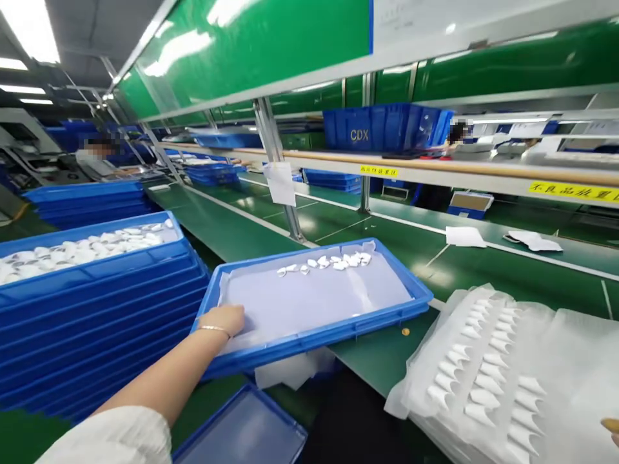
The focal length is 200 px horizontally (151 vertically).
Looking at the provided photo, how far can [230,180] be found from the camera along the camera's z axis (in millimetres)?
2441

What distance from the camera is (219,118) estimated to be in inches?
87.37

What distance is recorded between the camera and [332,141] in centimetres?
78.8

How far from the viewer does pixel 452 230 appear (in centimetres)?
93.6

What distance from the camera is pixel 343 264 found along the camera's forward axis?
2.294 feet

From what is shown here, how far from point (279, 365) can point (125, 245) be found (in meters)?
0.806

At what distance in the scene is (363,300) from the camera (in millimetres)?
543

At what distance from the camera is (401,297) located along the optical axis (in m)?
0.521

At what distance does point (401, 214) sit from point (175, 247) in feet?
8.680

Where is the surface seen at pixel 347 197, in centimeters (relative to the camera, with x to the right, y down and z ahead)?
(37.9, -43.3, 186.9)

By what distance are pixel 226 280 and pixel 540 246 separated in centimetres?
131.3

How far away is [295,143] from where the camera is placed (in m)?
0.934

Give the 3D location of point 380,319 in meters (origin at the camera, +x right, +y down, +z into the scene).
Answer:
(0.175, 0.280, 0.461)

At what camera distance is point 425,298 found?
0.447 meters

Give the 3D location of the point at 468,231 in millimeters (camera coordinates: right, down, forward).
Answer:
(849, -7, 911)
